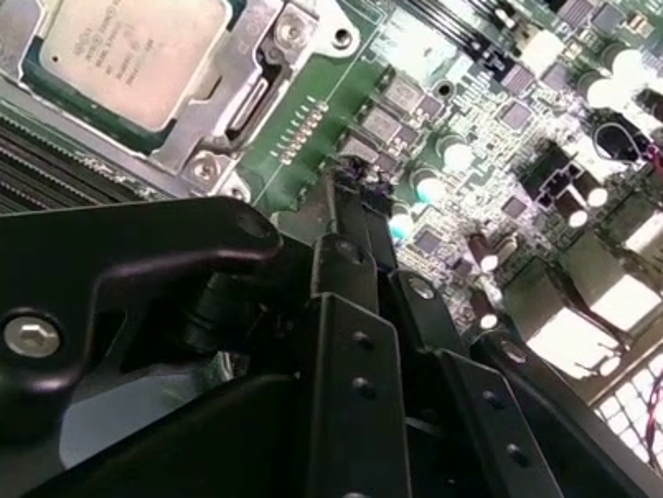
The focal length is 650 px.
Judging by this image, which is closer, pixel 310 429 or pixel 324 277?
pixel 310 429

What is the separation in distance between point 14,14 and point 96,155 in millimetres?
44

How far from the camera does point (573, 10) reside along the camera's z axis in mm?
157

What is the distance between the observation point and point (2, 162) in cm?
18.9

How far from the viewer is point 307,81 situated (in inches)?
7.18

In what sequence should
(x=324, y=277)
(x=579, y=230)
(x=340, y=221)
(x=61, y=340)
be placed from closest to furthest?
(x=61, y=340) < (x=324, y=277) < (x=340, y=221) < (x=579, y=230)

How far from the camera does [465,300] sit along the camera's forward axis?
220 millimetres

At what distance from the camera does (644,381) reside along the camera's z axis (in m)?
0.185

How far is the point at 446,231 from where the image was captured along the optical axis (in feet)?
0.677

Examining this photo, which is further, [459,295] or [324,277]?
[459,295]

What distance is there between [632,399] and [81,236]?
159 mm

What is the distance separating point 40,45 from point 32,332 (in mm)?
124

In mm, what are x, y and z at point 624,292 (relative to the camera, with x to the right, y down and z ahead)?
(81, 12, 186)

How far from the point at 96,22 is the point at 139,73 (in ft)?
0.054

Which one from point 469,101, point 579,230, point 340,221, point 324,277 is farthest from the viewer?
point 579,230

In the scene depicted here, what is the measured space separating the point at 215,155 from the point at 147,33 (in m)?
0.038

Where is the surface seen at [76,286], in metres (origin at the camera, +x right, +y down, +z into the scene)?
(-0.032, 0.005, 0.079)

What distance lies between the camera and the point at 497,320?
0.216m

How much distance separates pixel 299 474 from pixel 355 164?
0.418ft

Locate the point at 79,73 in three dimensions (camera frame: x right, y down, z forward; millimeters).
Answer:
(-67, -47, 170)

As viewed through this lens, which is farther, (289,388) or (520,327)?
(520,327)

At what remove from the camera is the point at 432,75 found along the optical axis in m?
0.182

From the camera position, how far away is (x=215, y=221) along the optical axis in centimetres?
10.7
